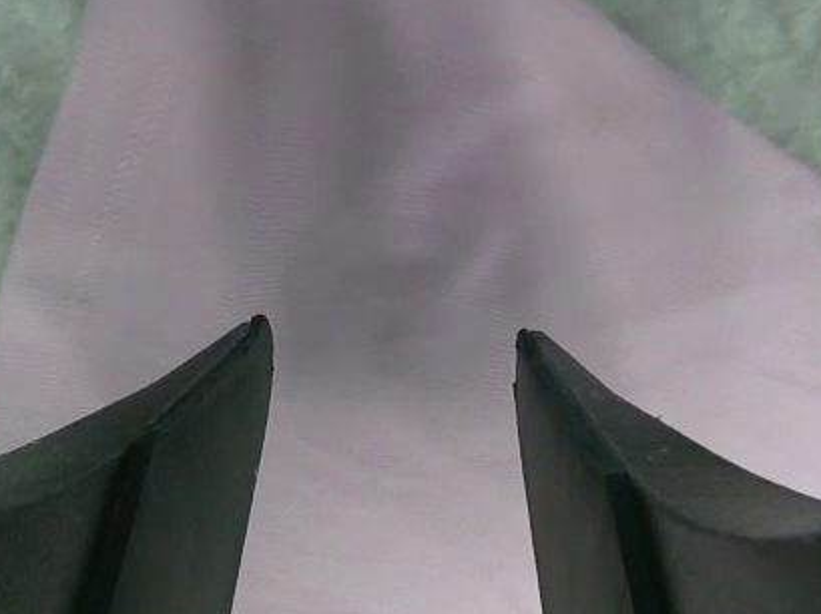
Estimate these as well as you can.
forward distance from the gripper tips along the gripper's pointing direction to the pink fabric near column 338, row 125 (cm): 3.9
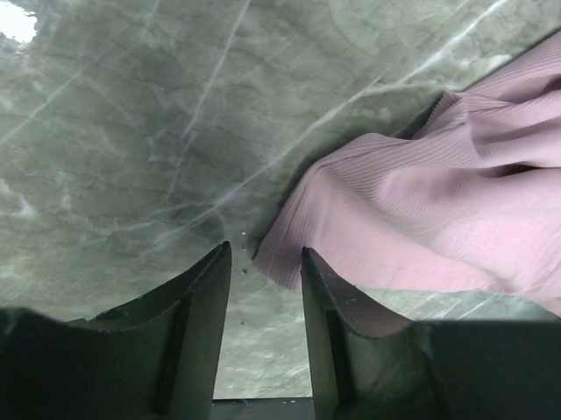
forward distance from the gripper tips along the gripper's pointing direction to the pink fabric near column 441, row 210 (cm): 1.7
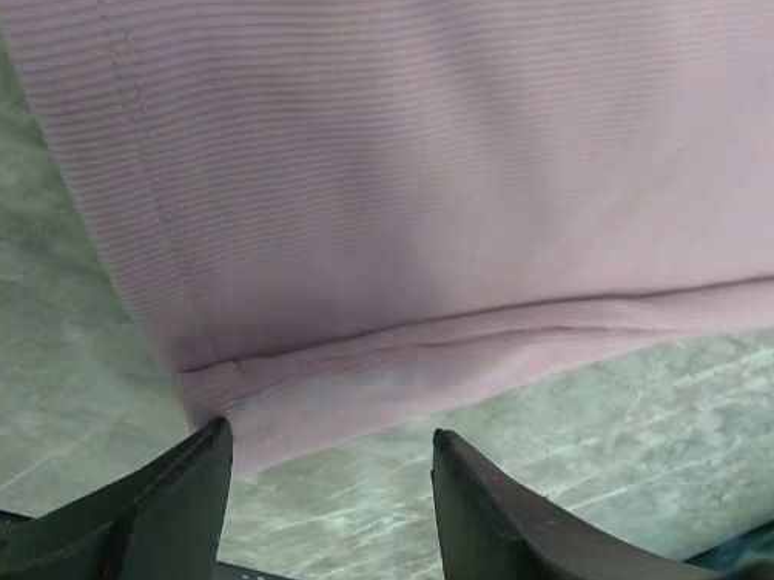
forward distance from the gripper tips along the gripper's pointing direction to the pink fabric near column 372, row 210 (cm): 2.7
